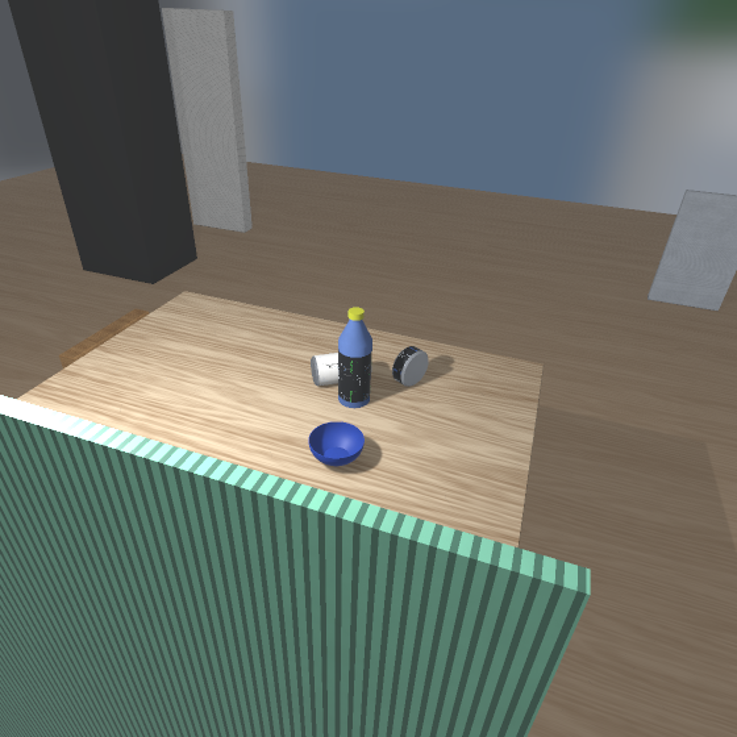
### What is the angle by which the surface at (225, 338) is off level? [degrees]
0 degrees

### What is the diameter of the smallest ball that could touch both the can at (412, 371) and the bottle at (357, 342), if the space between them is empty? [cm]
5.9 centimeters

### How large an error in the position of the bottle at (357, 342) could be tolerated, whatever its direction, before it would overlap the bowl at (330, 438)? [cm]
9.9 centimeters

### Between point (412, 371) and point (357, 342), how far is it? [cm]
17.9 centimeters

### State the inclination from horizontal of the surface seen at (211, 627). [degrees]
90 degrees

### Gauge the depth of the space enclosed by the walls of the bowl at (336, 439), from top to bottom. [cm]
4.0 centimeters

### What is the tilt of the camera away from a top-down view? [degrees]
57 degrees

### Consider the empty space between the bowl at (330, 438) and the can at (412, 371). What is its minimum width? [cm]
19.3 centimeters

